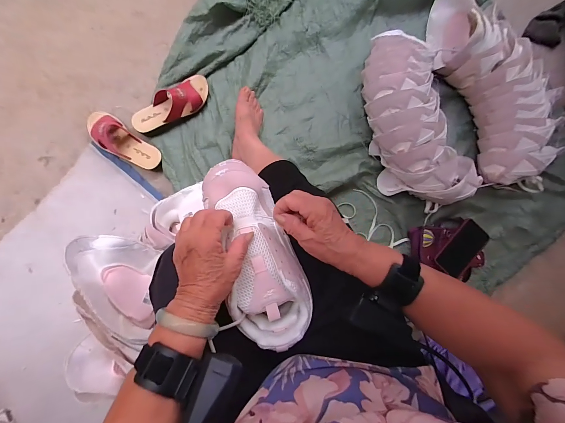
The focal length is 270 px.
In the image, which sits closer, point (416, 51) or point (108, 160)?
point (416, 51)

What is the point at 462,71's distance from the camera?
748 millimetres

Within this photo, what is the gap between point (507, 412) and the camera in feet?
0.838

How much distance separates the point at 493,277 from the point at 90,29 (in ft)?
4.388

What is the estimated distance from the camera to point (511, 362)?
24.8 centimetres

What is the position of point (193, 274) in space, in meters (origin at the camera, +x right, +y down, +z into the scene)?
(-0.095, 0.067, 0.291)

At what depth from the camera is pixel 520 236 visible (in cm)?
78.3

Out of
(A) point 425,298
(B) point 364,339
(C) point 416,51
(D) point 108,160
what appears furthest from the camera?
(D) point 108,160

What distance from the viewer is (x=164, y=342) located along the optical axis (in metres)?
0.264

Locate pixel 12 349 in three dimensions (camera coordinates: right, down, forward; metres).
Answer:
(-0.674, 0.344, 0.681)

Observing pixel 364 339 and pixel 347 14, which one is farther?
pixel 347 14

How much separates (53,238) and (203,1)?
736 mm

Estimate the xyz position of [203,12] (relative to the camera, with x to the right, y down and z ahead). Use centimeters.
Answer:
(-20.8, -52.2, 71.7)

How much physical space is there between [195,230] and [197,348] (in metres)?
0.122

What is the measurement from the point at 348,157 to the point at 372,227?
0.670 feet

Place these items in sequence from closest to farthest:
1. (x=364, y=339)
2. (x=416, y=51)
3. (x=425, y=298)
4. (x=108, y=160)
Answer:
(x=425, y=298), (x=364, y=339), (x=416, y=51), (x=108, y=160)

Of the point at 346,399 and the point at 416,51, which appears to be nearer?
the point at 346,399

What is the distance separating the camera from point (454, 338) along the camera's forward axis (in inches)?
10.91

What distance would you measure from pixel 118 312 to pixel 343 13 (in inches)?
36.58

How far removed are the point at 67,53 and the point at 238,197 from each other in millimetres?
809

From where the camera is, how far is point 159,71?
2.543ft

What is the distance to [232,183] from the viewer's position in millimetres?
376

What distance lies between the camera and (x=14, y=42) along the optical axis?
0.768 meters
